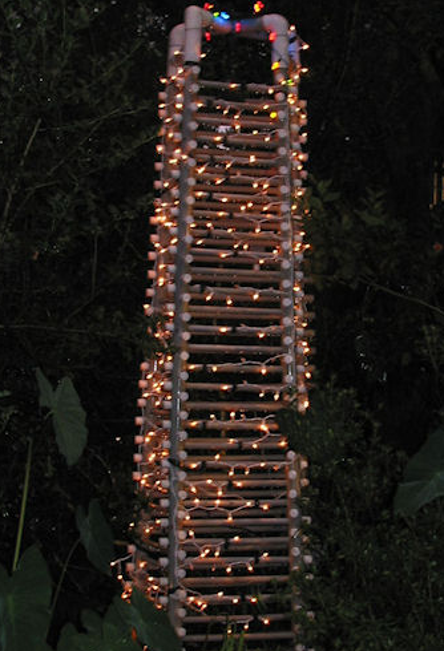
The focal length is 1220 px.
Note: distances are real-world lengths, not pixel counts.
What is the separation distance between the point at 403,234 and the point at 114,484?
2.85 meters

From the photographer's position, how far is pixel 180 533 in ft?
18.4

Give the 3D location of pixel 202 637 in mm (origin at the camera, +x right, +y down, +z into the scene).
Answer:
(-88, 1417, 5539)

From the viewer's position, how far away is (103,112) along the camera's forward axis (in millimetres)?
5142

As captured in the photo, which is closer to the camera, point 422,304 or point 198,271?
point 198,271

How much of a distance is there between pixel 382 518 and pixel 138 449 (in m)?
1.87

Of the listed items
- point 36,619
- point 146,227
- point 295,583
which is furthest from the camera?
point 146,227

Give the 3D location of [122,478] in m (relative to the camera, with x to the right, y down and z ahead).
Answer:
(-0.43, 0.67, 5.37)

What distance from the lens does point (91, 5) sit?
5.52 meters

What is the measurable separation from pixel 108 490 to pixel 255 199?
1652 mm

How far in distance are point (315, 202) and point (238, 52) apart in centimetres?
471

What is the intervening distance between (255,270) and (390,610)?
87.8 inches

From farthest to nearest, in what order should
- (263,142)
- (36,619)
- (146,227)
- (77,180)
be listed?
1. (146,227)
2. (263,142)
3. (77,180)
4. (36,619)

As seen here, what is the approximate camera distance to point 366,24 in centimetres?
1163

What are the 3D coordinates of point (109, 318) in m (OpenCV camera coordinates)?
(-0.49, -0.03, 5.36)

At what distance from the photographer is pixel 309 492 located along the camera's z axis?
4.66 m

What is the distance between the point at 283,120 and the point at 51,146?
1.34m

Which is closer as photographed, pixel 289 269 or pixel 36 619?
pixel 36 619

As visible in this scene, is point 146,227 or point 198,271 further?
point 146,227

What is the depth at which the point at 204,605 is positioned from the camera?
5612 millimetres

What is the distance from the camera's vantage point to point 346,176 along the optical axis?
1053cm

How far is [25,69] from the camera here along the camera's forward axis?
16.5ft

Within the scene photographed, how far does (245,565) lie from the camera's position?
227 inches
